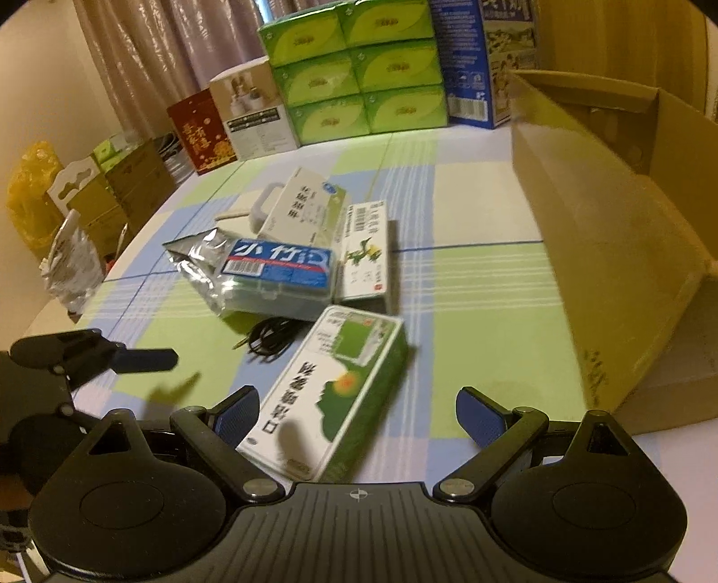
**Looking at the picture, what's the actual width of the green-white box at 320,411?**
2.5 in

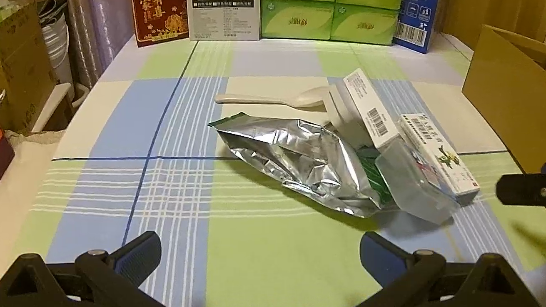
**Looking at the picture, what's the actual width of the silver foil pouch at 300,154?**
2.6 in

